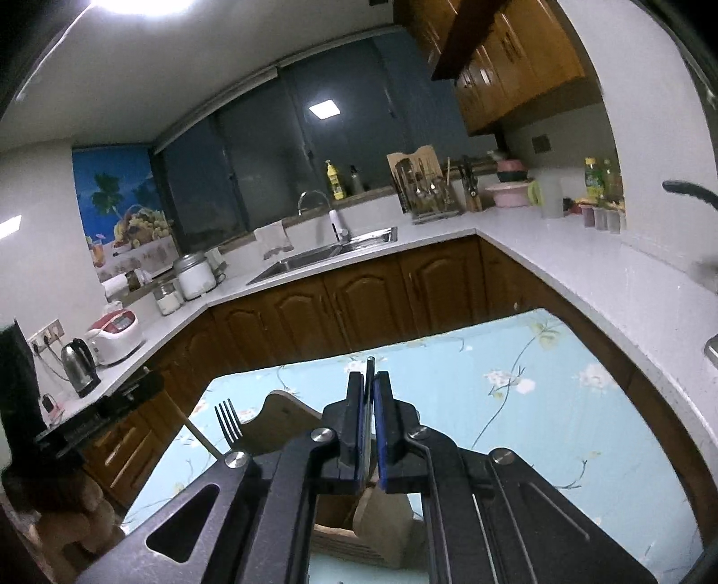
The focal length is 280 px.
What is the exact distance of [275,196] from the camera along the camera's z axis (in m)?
1.784

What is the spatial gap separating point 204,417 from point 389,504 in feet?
1.579

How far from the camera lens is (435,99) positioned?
4.593 feet

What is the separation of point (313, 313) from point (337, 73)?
5.447 feet

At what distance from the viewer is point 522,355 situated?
388 mm

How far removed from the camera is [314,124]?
5.134 ft

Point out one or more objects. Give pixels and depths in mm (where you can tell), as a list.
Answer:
- thin dark metal utensil handle [369,404]
- fork [228,424]: 215 mm

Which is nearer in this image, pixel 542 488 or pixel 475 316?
pixel 542 488

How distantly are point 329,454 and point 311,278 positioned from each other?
1208mm

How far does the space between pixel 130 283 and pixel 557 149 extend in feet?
8.369

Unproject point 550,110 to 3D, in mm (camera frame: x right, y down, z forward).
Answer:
(770, -820, 722)

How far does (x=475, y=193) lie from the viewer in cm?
131.5

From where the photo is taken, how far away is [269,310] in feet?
4.387

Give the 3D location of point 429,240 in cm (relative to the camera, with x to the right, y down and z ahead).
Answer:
(27.4, -28.4, 111.9)

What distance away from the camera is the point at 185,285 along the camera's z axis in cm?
156.0

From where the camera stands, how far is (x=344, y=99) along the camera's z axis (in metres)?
1.477

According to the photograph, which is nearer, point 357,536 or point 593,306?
point 357,536
